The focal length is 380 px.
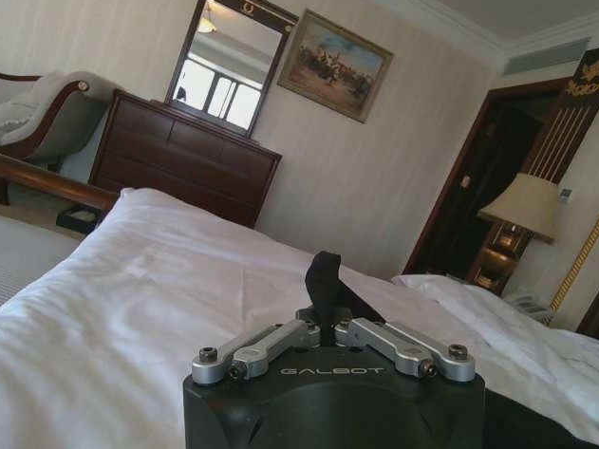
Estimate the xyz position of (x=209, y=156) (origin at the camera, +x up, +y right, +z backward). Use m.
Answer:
(0.468, -0.616, -2.569)

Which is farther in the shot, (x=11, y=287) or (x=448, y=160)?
(x=448, y=160)

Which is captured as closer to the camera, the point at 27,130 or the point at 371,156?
the point at 27,130

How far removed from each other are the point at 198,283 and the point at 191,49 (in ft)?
8.566

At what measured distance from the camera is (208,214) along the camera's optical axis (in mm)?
1152

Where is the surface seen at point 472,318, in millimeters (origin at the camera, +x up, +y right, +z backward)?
(-308, 566, -1213)

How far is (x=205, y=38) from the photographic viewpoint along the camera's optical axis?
2786 mm

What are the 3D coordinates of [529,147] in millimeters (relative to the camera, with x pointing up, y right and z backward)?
(664, 1983, -3203)

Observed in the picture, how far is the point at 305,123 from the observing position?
3.109 metres

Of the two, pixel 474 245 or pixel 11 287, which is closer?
pixel 11 287

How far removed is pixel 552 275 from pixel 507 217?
1.416 feet

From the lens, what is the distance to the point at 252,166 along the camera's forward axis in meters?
2.638

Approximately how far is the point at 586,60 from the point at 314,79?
1834 mm

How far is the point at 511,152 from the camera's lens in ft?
10.574

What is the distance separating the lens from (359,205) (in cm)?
335.9

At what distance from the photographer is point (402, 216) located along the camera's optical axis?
3.463 metres

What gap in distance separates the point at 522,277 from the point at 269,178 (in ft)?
5.807

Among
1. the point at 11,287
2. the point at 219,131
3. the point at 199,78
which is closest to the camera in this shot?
the point at 11,287

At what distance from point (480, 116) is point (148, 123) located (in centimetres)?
271.9

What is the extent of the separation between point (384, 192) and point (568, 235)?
1.520 m

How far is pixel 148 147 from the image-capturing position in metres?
2.485

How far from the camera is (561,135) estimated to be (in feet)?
7.778

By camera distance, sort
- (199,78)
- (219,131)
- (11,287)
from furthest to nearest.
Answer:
(199,78), (219,131), (11,287)
